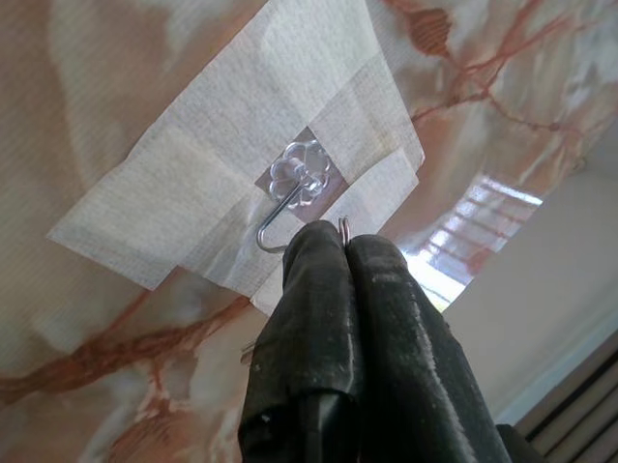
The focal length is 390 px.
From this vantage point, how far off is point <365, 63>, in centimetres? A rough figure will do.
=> Approx. 12 centimetres
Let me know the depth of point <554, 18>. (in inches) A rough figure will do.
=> Approx. 7 inches
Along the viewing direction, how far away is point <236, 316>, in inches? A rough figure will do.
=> Approx. 6 inches
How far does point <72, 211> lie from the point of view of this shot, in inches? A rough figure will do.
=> Approx. 4 inches
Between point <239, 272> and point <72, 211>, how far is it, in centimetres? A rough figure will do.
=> Approx. 6 centimetres
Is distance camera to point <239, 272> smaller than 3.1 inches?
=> No
